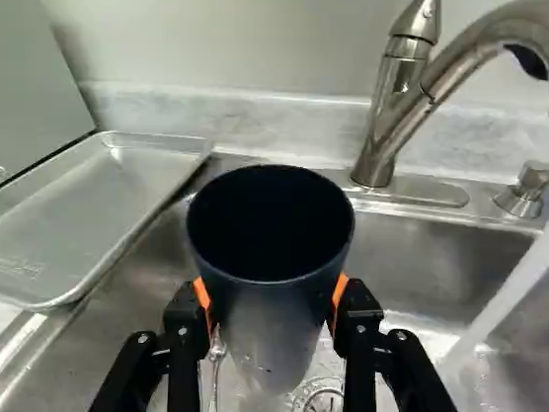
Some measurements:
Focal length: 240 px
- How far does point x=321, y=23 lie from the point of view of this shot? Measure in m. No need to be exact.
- Approximately 0.32 meters.
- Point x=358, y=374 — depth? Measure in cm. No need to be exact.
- 9 centimeters, roughly.
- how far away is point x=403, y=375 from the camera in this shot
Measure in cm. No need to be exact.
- It's about 10 centimeters away.
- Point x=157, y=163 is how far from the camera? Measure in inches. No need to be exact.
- 14 inches or so.
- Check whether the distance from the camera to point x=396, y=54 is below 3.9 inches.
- No
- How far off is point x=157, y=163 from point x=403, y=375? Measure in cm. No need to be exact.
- 38 centimeters or so.
